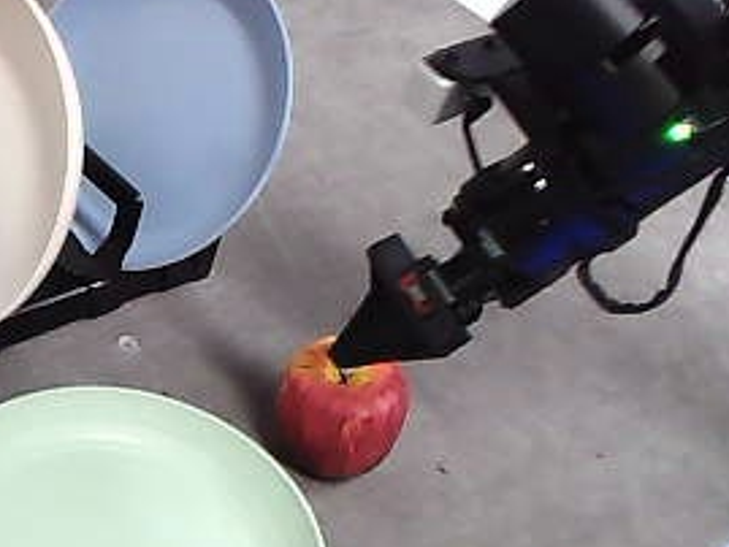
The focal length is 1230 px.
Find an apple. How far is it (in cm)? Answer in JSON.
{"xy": [337, 418], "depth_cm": 63.8}
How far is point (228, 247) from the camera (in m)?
0.807
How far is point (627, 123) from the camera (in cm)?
51.0
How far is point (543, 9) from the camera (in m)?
0.505
